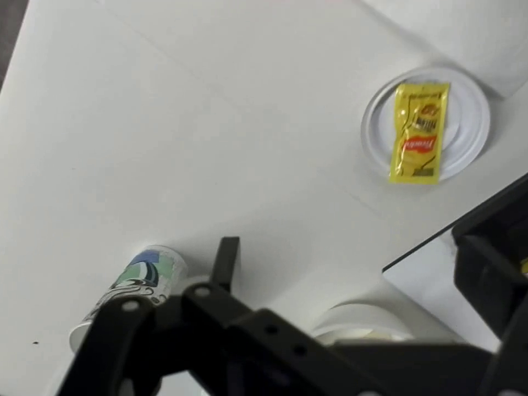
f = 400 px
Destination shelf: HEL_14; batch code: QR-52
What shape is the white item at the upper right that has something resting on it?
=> Round, like a disc
how wide the thing at pixel <420, 132> is, in inches?
=> 1.4
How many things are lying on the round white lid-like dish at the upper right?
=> There is one thing lying on it.
Quick question, how long is the thing at pixel <420, 132>, in inches?
=> 3.1
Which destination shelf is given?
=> The destination shelf is HEL_14.
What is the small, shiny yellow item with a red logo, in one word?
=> Packet
